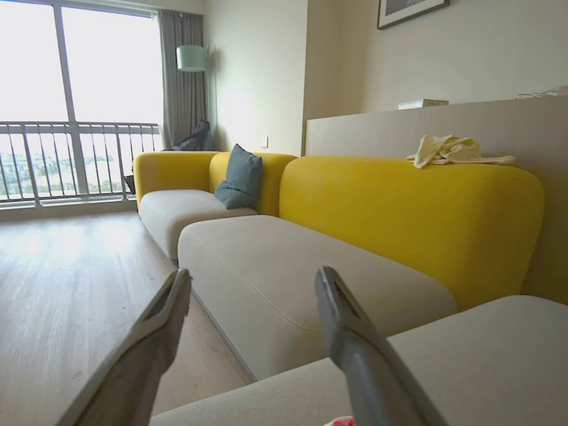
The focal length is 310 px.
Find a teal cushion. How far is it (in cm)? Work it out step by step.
Location: (238, 189)
Endpoints: (231, 208), (253, 154)
Size in the image = √((253 - 231)² + (208 - 154)²) = 58 px
Actual size ≈ 33.8 cm
Distance from the camera = focal length × actual size / size in the image = 310 × 33.8 / 58 = 180.7 cm
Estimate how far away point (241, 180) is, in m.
1.86
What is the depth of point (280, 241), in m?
1.18
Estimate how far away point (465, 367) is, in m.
0.53
